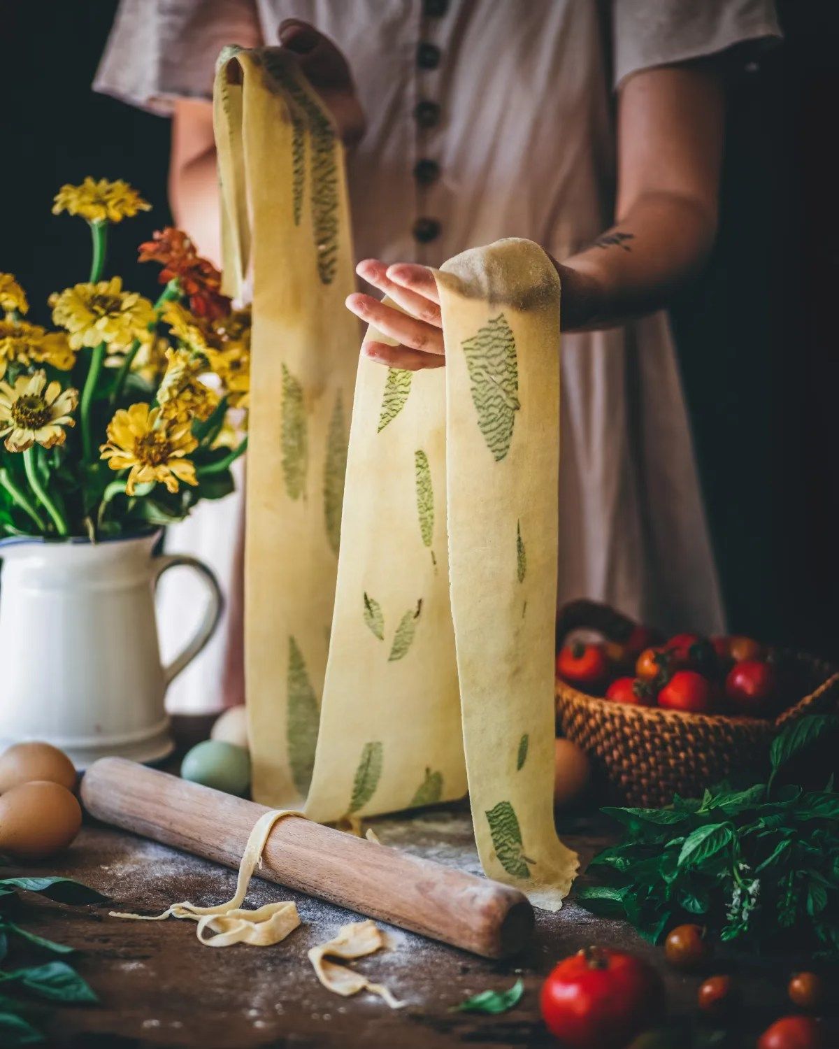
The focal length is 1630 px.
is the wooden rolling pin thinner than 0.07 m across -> Yep.
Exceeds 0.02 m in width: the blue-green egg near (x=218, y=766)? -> Yep.
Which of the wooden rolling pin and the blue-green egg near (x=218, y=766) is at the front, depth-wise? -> The wooden rolling pin.
